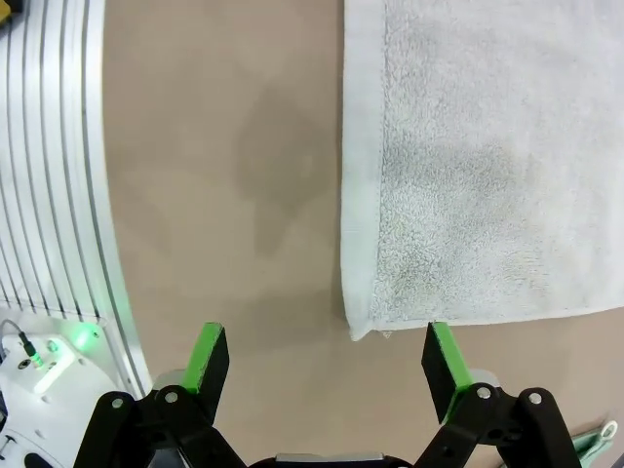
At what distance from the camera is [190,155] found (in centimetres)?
15.8

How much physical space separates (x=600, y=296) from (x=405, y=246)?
16.0 cm

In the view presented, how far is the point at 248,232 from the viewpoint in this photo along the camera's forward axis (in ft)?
0.566

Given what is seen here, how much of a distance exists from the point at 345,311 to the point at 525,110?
0.142 m

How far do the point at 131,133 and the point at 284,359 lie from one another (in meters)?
0.151

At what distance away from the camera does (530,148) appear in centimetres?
15.4

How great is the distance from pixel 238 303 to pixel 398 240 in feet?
0.299

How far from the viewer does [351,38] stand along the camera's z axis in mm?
138

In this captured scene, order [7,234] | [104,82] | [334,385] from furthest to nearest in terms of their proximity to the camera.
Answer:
[7,234] > [334,385] > [104,82]

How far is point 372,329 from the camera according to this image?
193 millimetres

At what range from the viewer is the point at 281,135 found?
155 mm

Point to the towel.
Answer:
[487,156]

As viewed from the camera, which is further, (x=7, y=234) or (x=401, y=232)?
(x=7, y=234)

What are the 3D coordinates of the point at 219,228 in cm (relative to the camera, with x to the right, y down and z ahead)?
(-4.6, -0.6, 17.2)

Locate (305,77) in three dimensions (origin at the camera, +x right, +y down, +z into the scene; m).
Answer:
(-0.003, -0.072, 0.145)

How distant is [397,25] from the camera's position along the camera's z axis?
135 mm

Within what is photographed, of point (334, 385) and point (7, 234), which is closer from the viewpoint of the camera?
point (334, 385)

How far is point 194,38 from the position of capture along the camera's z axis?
137mm
